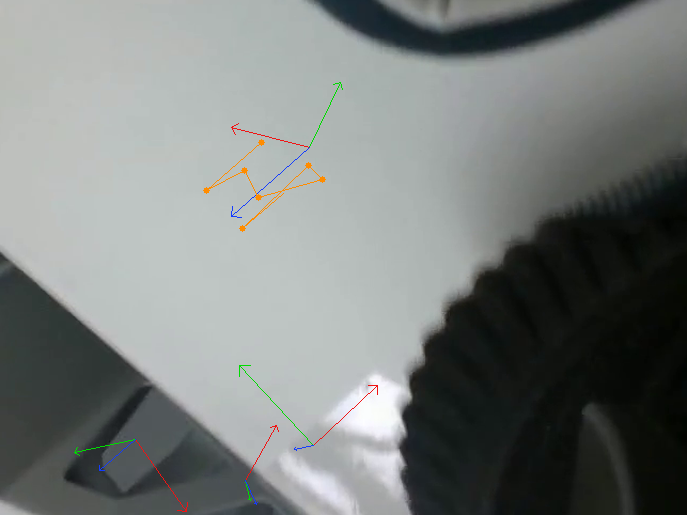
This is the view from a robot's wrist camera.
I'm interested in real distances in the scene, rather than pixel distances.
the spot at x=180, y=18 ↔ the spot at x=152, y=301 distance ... 6.6 centimeters
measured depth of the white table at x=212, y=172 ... 20.3 centimeters
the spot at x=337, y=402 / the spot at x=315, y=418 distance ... 0.7 centimeters
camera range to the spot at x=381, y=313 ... 21.1 centimeters
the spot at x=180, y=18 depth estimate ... 18.9 centimeters
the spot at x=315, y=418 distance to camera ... 22.6 centimeters
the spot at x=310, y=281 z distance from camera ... 21.2 centimeters
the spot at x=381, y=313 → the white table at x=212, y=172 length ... 4.8 centimeters
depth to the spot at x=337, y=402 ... 22.3 centimeters
